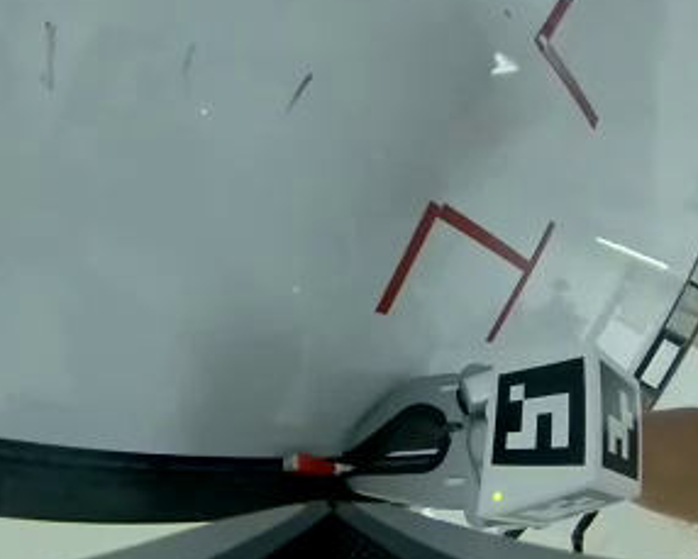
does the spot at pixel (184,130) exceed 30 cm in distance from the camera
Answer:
No.
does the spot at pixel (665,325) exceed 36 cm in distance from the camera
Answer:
Yes.
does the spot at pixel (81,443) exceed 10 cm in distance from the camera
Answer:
Yes.
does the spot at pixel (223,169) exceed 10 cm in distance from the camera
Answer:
Yes.
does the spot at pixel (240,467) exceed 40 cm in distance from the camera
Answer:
No.
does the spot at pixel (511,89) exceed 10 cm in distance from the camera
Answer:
Yes.
